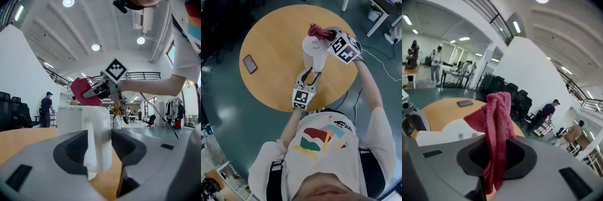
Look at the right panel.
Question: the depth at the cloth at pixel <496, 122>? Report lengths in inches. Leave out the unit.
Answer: 3.3

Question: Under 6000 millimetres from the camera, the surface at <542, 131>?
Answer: yes

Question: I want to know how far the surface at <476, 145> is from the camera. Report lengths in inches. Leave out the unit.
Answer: 2.3

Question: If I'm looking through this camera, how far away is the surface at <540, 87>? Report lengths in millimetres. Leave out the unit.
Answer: 2405

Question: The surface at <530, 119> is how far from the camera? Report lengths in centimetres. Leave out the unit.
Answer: 221.1

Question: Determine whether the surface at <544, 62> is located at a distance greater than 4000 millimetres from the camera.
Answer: no

